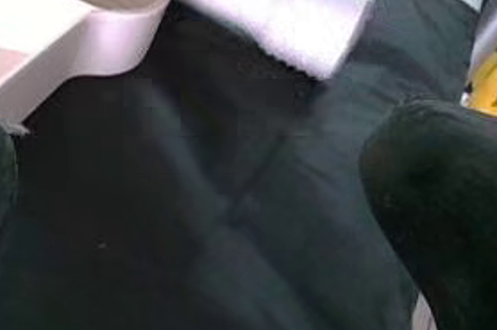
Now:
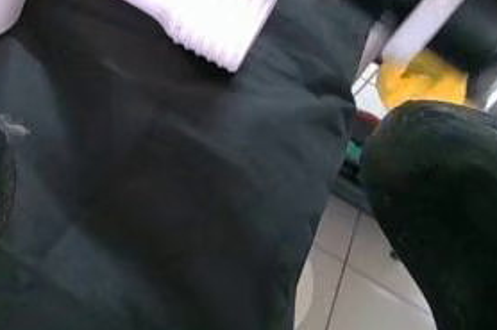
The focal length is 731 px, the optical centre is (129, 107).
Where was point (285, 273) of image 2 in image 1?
[405, 289]
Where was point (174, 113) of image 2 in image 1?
[291, 139]
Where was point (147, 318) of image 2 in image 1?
[279, 326]
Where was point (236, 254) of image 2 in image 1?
[358, 270]
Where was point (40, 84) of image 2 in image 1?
[168, 114]
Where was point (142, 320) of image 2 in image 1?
[274, 328]
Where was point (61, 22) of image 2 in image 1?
[183, 57]
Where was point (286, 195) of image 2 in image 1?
hidden
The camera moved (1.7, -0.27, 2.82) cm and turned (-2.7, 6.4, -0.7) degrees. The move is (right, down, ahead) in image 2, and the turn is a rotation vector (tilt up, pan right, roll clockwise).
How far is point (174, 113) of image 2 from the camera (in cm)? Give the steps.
Same point in image 1: (291, 139)
Lens distortion: small
With the camera's turn undone = (291, 139) rotated by (2.7, -6.4, 0.7) degrees = (207, 106)
Shift in x = 207 - 174 = 33 px
Pixels from centre = 207 - 129 = 78 px
Depth = (focal length × move right - pixels from centre × move ahead) / shift = (731 × 1.7 - 78 × 2.82) / 33 = (1242.7 - 219.96) / 33 = 1022.74 / 33 = 31.0 cm
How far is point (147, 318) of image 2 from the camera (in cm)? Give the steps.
Same point in image 1: (279, 326)
Lens distortion: small
With the camera's turn undone = (279, 326) rotated by (2.7, -6.4, 0.7) degrees = (192, 287)
Shift in x = 192 - 147 = 45 px
Pixels from centre = 192 - 129 = 63 px
Depth = (focal length × move right - pixels from centre × move ahead) / shift = (731 × 1.7 - 63 × 2.82) / 45 = (1242.7 - 177.66) / 45 = 1065.04 / 45 = 23.7 cm
